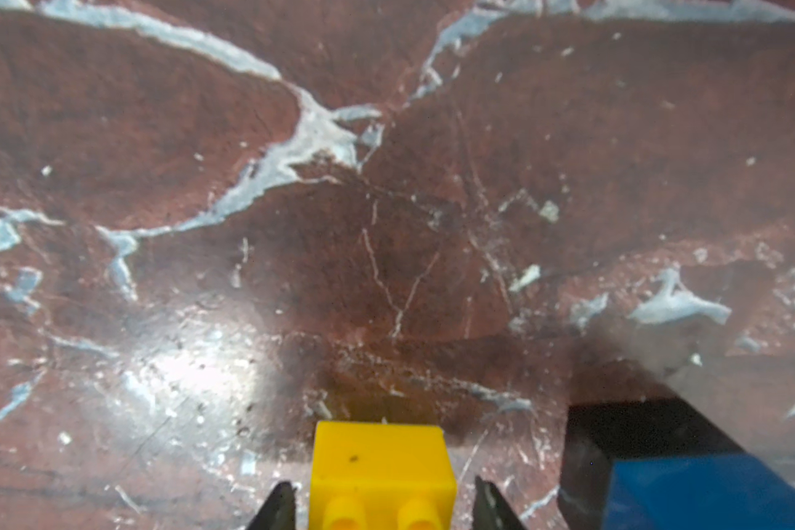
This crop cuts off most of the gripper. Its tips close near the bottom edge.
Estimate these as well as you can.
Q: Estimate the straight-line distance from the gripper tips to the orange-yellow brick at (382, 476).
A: About 14 millimeters
